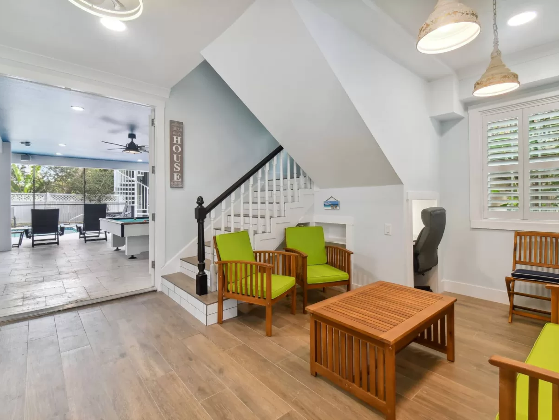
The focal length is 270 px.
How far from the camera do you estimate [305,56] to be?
2443 millimetres

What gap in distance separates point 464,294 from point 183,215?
161 inches

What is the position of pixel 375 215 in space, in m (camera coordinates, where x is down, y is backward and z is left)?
(0.08, -3.53, -1.25)

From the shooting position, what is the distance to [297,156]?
3.77 meters

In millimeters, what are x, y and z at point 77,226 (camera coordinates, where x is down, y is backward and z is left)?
(529, -8514, 6336)

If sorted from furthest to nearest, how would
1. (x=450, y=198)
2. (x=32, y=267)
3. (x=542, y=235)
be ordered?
1. (x=32, y=267)
2. (x=450, y=198)
3. (x=542, y=235)

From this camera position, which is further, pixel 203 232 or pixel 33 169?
pixel 33 169

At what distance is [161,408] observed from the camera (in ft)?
5.34

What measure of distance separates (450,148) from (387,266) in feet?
6.38

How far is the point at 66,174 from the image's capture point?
11.4 m

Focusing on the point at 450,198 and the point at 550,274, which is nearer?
the point at 550,274

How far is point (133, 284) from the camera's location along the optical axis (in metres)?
3.90

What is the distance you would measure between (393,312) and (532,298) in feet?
8.34

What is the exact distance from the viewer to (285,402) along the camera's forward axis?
1681 millimetres

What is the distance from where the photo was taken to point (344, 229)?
4.12 meters

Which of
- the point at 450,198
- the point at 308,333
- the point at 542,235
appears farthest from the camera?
the point at 450,198

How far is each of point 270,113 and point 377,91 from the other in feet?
3.99

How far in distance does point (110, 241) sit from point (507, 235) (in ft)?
29.6

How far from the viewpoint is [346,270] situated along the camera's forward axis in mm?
3385

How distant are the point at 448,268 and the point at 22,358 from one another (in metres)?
4.77

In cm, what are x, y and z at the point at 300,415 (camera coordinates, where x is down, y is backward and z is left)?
(119, -158, -12)

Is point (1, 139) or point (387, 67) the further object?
point (1, 139)

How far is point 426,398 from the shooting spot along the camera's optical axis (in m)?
1.72
